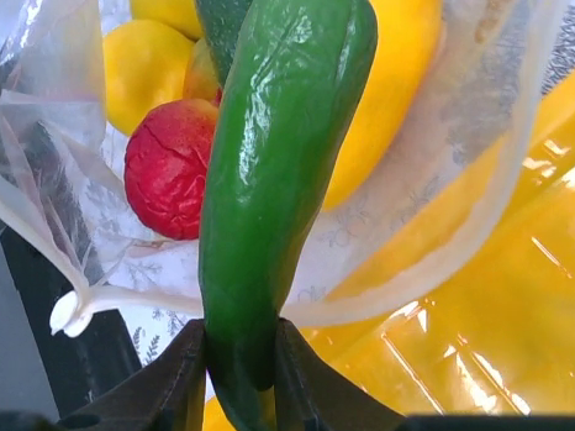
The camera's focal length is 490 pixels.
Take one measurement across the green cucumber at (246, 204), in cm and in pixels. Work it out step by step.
Actual size ~ 2.6 cm
Edge pixels: (205, 194), (313, 220)
Size in pixels = sqrt((313 - 205)**2 + (220 - 194)**2) = 111 px
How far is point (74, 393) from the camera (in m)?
0.417
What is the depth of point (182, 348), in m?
0.113
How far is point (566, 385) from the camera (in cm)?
20.4
